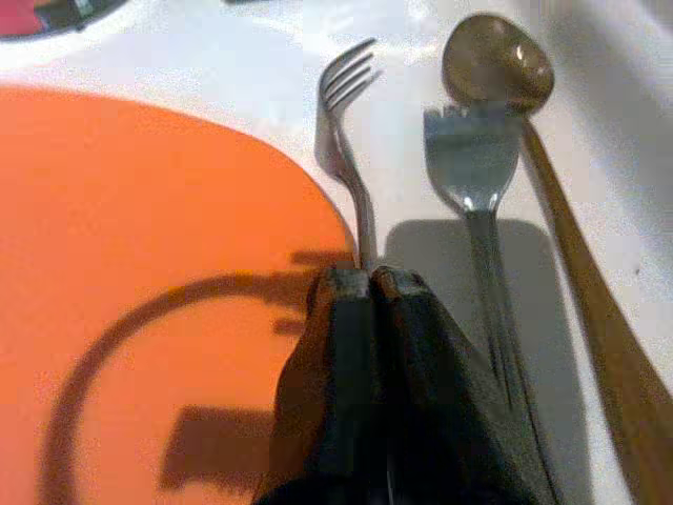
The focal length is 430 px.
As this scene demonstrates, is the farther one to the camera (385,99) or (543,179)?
(385,99)

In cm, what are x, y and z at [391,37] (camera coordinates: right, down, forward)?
(2.5, -9.5, 19.3)

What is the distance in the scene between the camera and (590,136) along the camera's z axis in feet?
0.454

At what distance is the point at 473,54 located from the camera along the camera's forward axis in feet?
0.552

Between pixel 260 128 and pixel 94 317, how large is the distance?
0.087 m

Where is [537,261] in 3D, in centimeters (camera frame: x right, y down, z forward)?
(5.6, 0.4, 11.8)

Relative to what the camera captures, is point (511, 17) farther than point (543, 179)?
Yes

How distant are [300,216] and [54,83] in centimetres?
14.8

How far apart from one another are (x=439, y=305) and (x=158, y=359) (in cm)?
8.2

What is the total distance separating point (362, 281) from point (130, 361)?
0.073 meters

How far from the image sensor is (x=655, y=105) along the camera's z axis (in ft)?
0.384

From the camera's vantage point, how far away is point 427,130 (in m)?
0.135

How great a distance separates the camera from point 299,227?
5.47 inches

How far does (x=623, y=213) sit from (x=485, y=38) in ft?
0.306

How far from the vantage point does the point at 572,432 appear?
3.82 inches

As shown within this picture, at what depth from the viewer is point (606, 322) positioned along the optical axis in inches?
4.17

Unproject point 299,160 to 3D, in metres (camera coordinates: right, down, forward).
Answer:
(-0.013, -0.031, 0.152)

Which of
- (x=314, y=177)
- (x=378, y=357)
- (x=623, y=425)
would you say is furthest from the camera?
(x=314, y=177)

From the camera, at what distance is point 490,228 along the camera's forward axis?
0.411 feet

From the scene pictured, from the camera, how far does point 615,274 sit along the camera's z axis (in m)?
0.112

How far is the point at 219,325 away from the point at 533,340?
0.085 m

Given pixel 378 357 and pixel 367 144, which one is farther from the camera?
pixel 367 144

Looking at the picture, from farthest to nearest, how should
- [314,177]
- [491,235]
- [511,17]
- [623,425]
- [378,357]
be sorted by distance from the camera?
[511,17] > [314,177] > [491,235] > [623,425] > [378,357]
